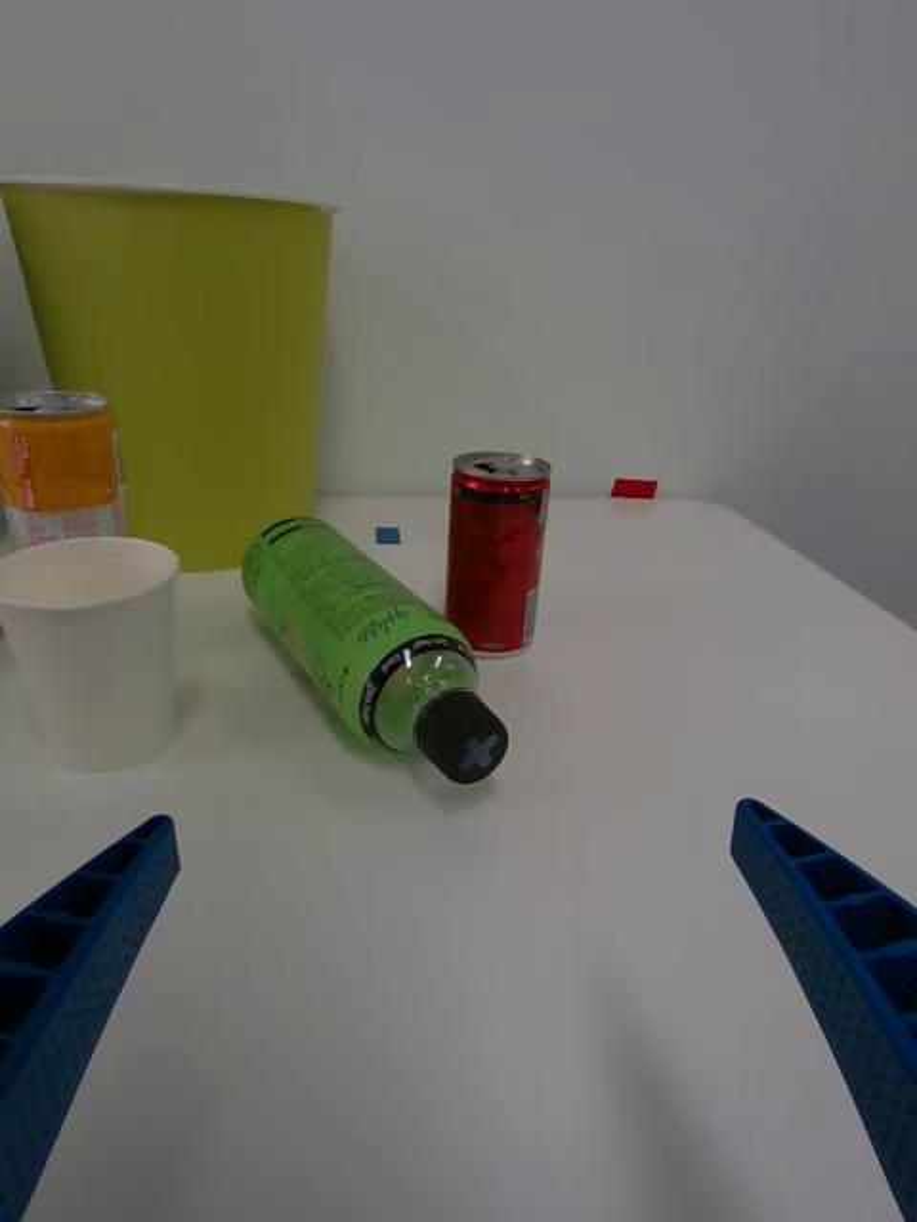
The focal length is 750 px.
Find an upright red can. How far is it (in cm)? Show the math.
Position in the image: (497, 550)
Opposite edges: (489, 656), (502, 452)
Span in the image = √((502 − 489)² + (656 − 452)²) = 204 px
True span ≈ 11.2 cm
Distance from the camera = focal length × true span ÷ span in the image = 750 × 11.2 ÷ 204 = 41.2 cm
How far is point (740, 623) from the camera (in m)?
0.483
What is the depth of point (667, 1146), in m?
0.192
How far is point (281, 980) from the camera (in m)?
0.229
